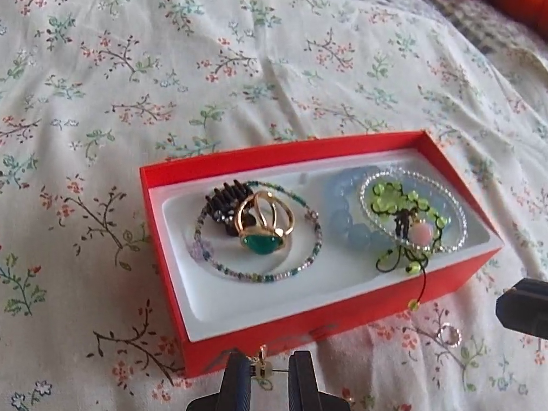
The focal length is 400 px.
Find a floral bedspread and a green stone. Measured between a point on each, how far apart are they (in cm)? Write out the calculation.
Floral bedspread: pixel (6, 334), depth ≈ 17.3 cm
Green stone: pixel (259, 243), depth ≈ 18.0 cm
Offset in the image plane ≈ 14.2 cm
Depth offset = 18.0 − 17.3 = 0.7 cm
Distance = √(offset in the image plane² + depth offset²) = √(14.2² + 0.7²) = 14.2 cm
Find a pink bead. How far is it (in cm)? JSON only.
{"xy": [422, 234], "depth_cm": 18.3}
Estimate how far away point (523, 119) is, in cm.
41.5
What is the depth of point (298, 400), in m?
0.094
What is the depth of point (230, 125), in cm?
29.0
